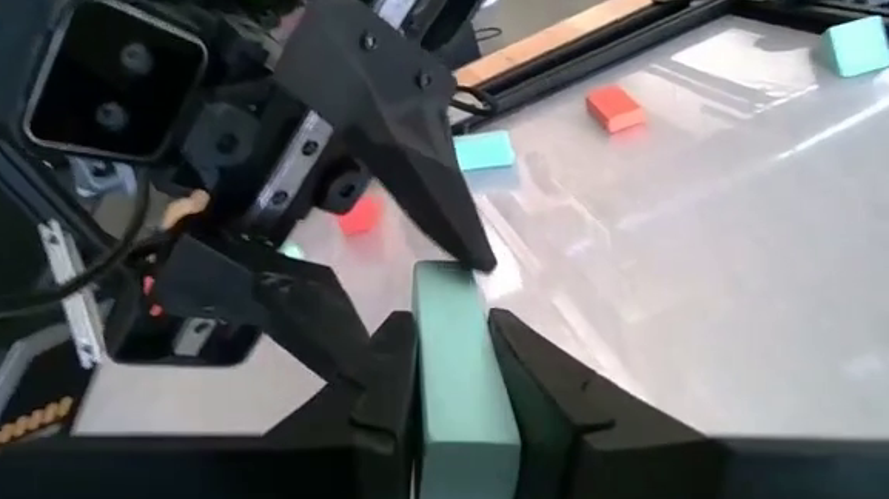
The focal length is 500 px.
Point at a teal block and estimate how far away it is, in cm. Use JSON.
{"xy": [852, 51], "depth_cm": 38.0}
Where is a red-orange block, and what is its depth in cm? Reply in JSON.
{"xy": [613, 108], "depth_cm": 44.5}
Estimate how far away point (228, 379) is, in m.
0.39
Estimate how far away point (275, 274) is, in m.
0.16
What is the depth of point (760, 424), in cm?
23.0
